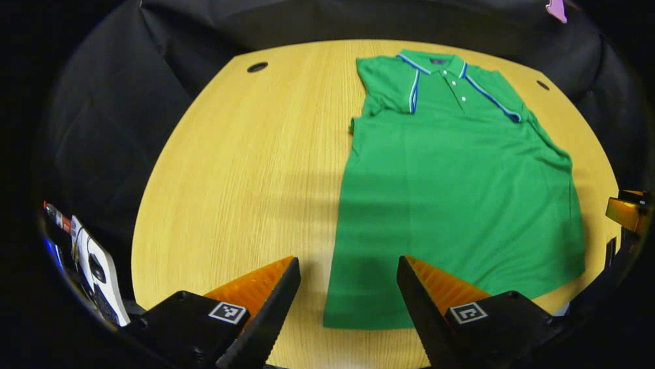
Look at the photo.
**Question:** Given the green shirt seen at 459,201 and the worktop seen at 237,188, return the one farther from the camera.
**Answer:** worktop

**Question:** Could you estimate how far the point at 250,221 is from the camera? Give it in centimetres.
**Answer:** 22.5

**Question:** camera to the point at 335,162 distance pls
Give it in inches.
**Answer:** 9.9

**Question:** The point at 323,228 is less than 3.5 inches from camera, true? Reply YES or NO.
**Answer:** NO

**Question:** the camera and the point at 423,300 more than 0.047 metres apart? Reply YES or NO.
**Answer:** YES

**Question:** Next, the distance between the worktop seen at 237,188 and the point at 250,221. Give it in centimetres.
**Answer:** 5.6

